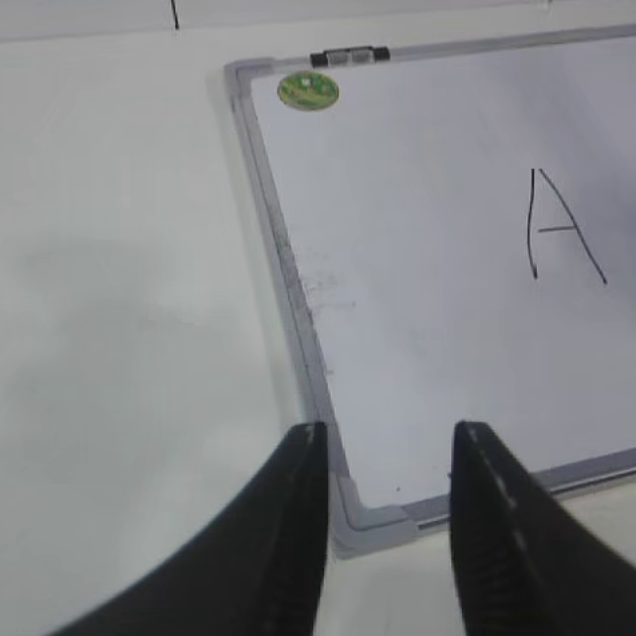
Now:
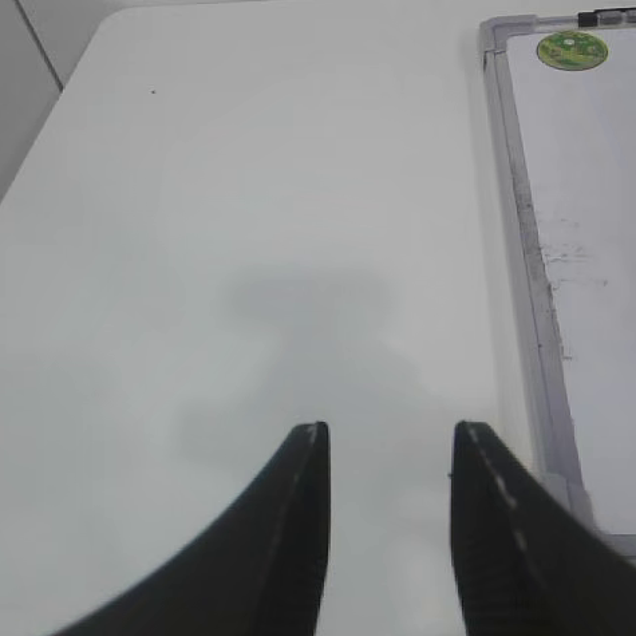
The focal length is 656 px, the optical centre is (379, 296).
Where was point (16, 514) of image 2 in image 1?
out of view
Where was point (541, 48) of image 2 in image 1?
[282, 90]
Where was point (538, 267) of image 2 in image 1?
[300, 297]
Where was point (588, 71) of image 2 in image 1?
[325, 111]
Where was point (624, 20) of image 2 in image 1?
[350, 60]
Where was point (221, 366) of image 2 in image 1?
[18, 438]
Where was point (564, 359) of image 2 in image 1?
[327, 374]
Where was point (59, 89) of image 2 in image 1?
out of view
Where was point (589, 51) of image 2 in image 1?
[323, 91]
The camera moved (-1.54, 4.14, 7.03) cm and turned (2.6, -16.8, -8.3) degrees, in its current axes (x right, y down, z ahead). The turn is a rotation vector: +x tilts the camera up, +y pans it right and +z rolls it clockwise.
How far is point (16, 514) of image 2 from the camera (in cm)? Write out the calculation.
Same point in image 1: out of view, so can't triangulate
Estimated depth ≈ 32.0 cm
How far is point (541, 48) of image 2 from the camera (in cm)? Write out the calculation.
Same point in image 1: (282, 90)
Lens distortion: small
Without the rotation = (282, 90) rotated by (-2.6, 16.8, 8.3) degrees = (504, 123)
Parallax in y = 123 - 48 = 75 px
Pixels from centre = 123 - 296 = -173 px
Depth = (focal length × move down - pixels from centre × move ahead) / parallax = (656 × 4.14 - (-173) × 7.03) / 75 = (2715.84 - (-1216.19)) / 75 = 3932.03 / 75 = 52.4 cm
